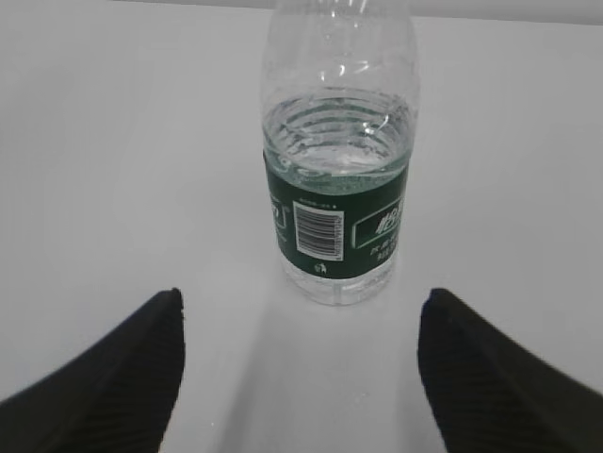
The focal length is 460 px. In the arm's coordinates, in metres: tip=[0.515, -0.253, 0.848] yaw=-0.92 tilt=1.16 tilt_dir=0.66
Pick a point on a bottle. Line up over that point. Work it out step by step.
Bottle: pixel (339, 170)
Going straight down, the gripper lands at: (303, 423)
Error right in the picture: about 0.015 m
Error up in the picture: about 0.060 m
Picture right, in the arm's axes = (cos(yaw), sin(yaw)) = (cos(-0.92), sin(-0.92)) = (0.606, -0.796)
Picture up, in the arm's axes = (-sin(yaw), cos(yaw)) = (0.796, 0.606)
Move = error right * picture right + error up * picture up = 0.015 * (0.606, -0.796) + 0.060 * (0.796, 0.606) = (0.057, 0.024) m
New position = tip + move = (0.515, -0.253) + (0.057, 0.024) = (0.572, -0.229) m
Length of the move = sqrt(0.057^2 + 0.024^2) = 0.062 m
Lined up before the move (within 0.02 m)? 0.062 >= 0.02, so no
